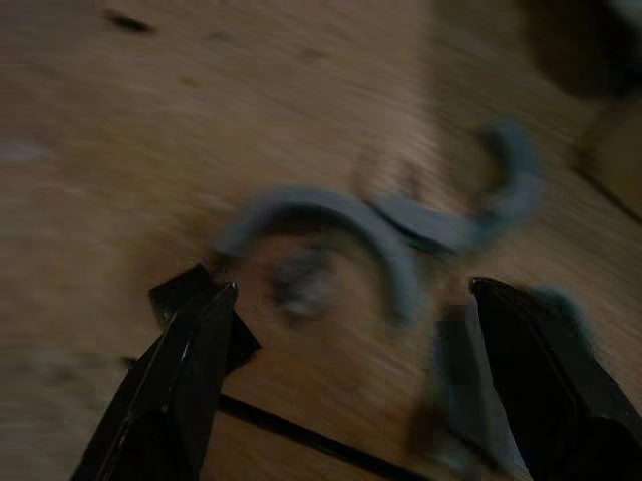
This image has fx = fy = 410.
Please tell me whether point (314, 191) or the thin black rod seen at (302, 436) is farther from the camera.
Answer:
Point (314, 191)
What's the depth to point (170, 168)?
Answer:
Around 14.2 centimeters
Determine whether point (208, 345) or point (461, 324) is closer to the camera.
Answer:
Point (208, 345)
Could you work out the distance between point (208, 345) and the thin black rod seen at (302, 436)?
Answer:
Around 4.6 centimeters
